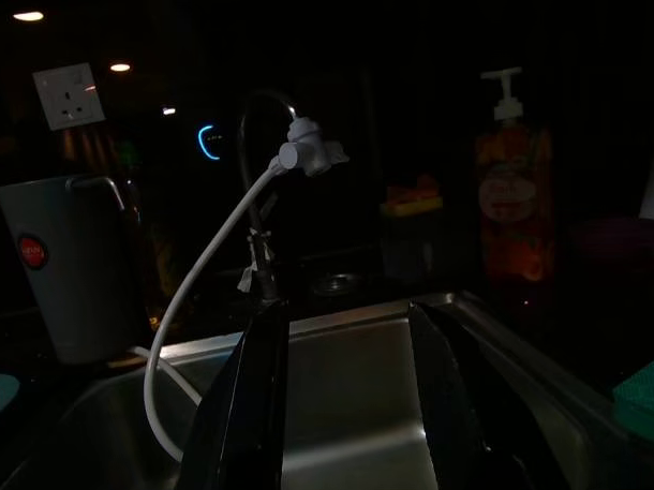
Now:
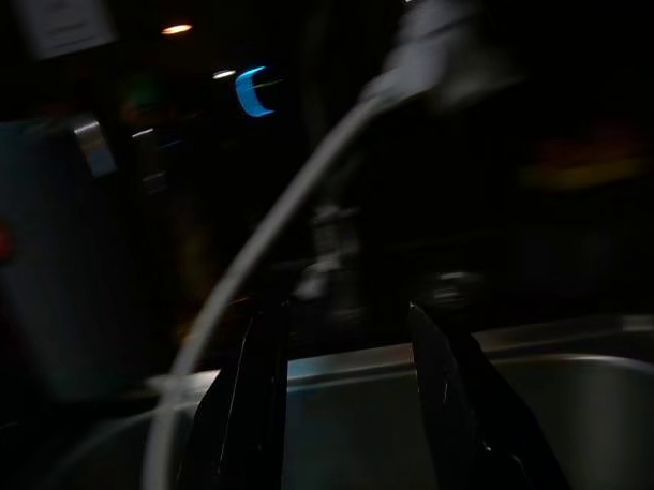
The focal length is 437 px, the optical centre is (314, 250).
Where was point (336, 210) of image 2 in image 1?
[257, 233]
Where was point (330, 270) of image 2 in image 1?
[256, 271]
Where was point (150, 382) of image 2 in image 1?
[134, 350]
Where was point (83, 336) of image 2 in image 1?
[89, 317]
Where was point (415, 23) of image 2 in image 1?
[291, 131]
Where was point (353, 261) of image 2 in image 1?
[270, 266]
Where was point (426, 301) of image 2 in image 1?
[322, 291]
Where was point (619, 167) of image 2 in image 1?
[428, 203]
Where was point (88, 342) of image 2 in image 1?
[92, 321]
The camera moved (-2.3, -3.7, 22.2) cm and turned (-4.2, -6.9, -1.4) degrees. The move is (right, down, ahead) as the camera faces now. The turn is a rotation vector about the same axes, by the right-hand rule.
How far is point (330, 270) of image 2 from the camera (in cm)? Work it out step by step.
In image 1: (256, 271)
Lens distortion: small
Without the rotation = (256, 271) rotated by (4.2, 6.9, 1.4) degrees = (309, 238)
Disparity in y = 238 − 270 = -32 px
Pixels from centre = 238 − 250 = -12 px
Depth = (focal length × move down − pixels from centre × move ahead) / disparity = (437 × (-3.7) − (-12) × 22.2) / (-32) = (-1616.9 − (-266.4)) / (-32) = -1350.5 / (-32) = 42.2 cm
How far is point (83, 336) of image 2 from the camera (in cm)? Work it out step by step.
In image 1: (89, 317)
Lens distortion: small
Without the rotation = (89, 317) rotated by (4.2, 6.9, 1.4) degrees = (152, 277)
Disparity in x = 152 − 83 = 69 px
Pixels from centre = 152 − 314 = -162 px
Depth = (focal length × move right − pixels from centre × move ahead) / disparity = (437 × (-2.3) − (-162) × 22.2) / 69 = (-1005.1 − (-3596.4)) / 69 = 2591.3 / 69 = 37.6 cm
